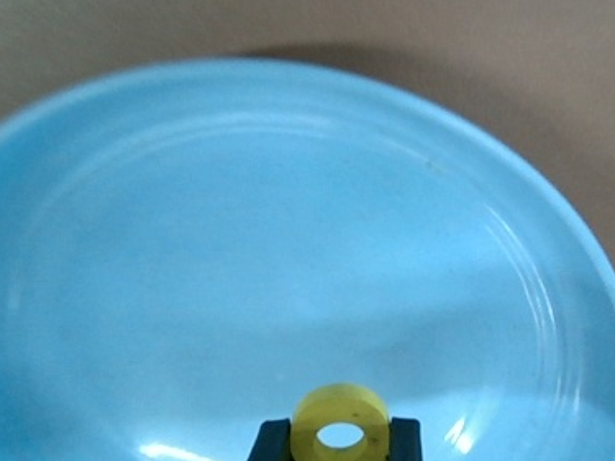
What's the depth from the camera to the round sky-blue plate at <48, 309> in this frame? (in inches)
7.5 inches
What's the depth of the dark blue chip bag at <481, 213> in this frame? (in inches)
No dark blue chip bag in this image
